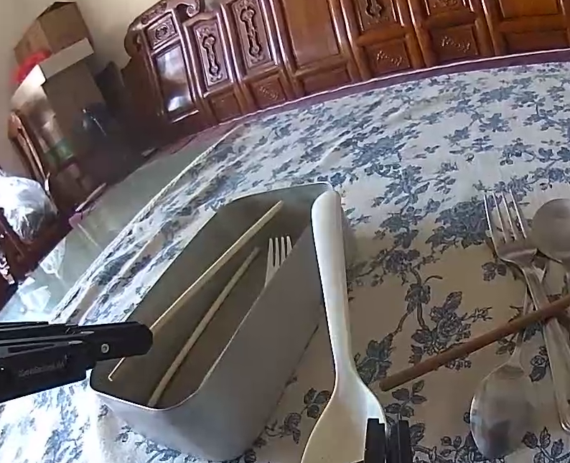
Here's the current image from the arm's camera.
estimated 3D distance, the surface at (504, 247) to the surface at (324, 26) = 137 centimeters
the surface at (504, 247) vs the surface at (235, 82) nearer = The surface at (504, 247)
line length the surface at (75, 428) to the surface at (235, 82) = 157 centimeters
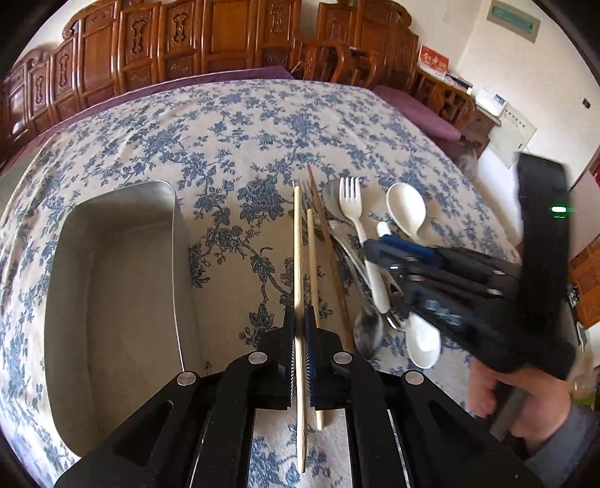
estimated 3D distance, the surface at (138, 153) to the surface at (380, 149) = 39 centimeters
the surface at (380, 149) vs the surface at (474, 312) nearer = The surface at (474, 312)
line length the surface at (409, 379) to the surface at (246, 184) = 24 centimeters
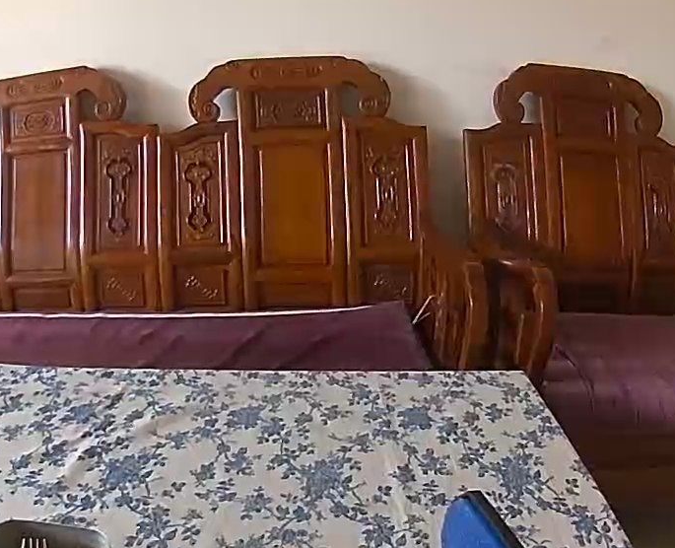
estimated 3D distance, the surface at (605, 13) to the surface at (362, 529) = 159 centimeters
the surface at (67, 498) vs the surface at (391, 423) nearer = The surface at (67, 498)
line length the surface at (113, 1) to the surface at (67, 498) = 141 centimeters
